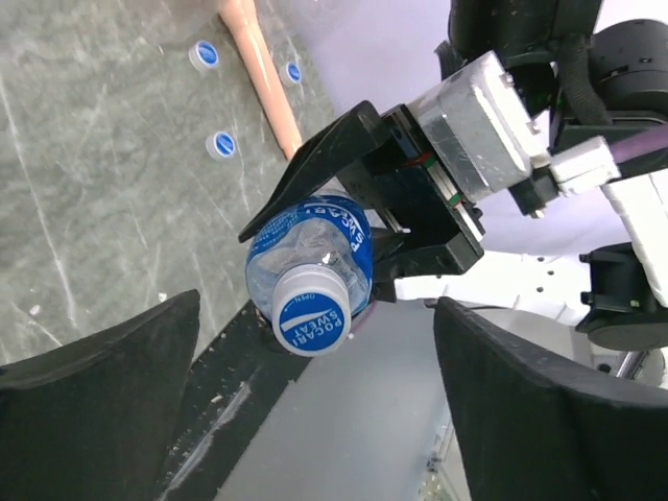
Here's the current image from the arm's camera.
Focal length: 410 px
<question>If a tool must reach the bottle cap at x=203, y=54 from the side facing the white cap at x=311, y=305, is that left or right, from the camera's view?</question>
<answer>right</answer>
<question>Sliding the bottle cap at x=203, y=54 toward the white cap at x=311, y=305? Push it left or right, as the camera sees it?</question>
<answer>right</answer>
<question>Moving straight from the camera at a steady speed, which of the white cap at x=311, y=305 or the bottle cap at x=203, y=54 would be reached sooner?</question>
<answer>the white cap</answer>
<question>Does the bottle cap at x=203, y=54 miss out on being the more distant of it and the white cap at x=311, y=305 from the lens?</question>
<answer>no</answer>
